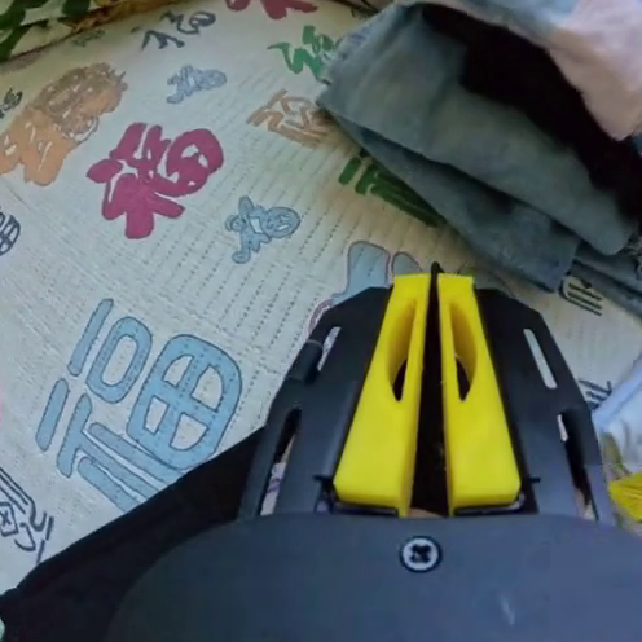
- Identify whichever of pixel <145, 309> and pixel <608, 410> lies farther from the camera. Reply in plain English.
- Pixel <145, 309> sits farther back.
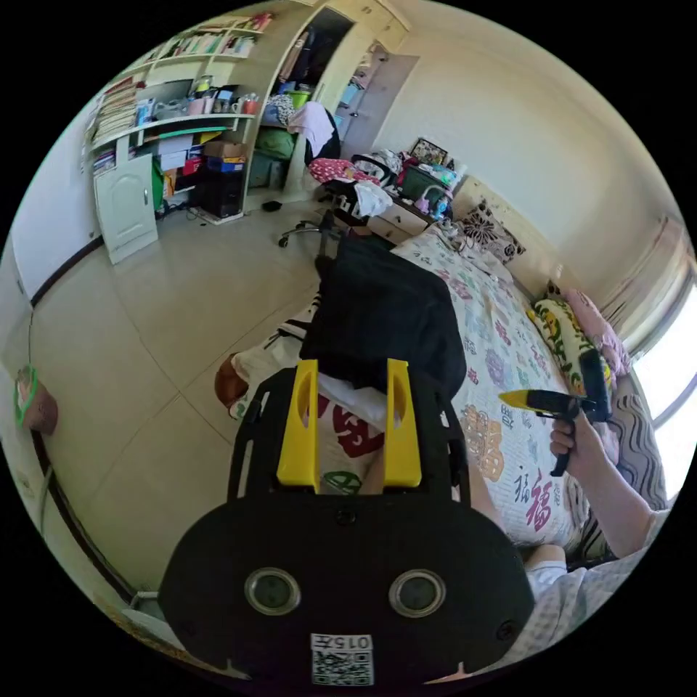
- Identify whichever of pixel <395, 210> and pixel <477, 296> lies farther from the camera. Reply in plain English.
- Pixel <395, 210> sits farther back.
